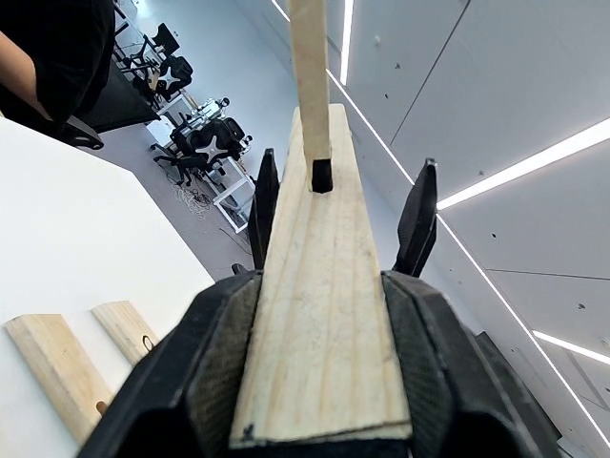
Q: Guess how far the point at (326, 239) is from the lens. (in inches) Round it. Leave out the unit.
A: 4
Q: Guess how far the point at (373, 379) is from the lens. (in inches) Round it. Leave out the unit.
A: 3
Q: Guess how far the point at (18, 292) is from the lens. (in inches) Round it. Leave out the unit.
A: 11
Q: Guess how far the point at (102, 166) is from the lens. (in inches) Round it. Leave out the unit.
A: 24
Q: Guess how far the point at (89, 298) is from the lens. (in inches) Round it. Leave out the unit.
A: 14
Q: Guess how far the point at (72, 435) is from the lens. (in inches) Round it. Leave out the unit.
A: 9
